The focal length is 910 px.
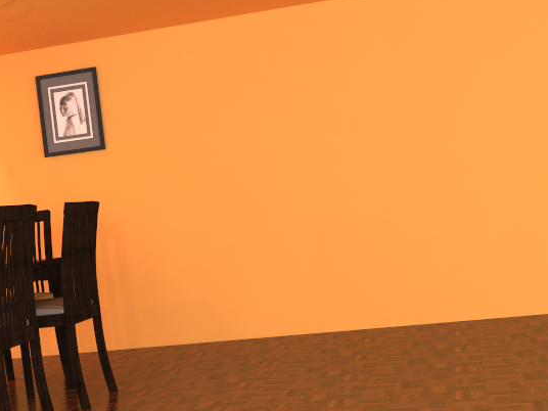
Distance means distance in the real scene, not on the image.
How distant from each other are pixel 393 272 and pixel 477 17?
1348 millimetres

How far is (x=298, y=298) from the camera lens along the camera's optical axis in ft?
15.7

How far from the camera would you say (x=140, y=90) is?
4.92 m

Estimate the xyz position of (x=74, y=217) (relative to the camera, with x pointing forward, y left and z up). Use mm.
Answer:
(3529, 784, -46)

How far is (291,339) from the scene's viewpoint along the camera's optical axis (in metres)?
4.63

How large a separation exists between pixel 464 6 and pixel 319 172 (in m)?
1.10

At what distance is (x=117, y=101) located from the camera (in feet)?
16.2

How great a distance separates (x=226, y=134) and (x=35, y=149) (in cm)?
111

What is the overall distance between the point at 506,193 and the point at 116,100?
2.12 meters

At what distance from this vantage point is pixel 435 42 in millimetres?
4607

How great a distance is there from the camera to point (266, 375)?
3.74 m

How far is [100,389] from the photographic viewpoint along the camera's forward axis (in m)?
3.86

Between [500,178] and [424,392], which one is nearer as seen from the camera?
[424,392]

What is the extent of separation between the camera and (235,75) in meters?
4.81

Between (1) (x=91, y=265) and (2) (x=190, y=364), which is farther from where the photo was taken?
(2) (x=190, y=364)

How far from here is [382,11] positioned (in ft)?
15.3

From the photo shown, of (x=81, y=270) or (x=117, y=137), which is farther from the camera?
(x=117, y=137)

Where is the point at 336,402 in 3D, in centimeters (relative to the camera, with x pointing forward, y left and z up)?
(311, -21, -67)

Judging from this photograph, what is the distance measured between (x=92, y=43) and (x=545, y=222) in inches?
101

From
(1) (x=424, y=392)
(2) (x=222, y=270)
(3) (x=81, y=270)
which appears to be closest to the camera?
(1) (x=424, y=392)

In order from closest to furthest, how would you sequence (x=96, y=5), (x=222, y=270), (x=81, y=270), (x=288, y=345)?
(x=81, y=270), (x=96, y=5), (x=288, y=345), (x=222, y=270)

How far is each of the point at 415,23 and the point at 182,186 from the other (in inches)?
58.6

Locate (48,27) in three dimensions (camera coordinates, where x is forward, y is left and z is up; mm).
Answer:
(4517, 1132, 896)
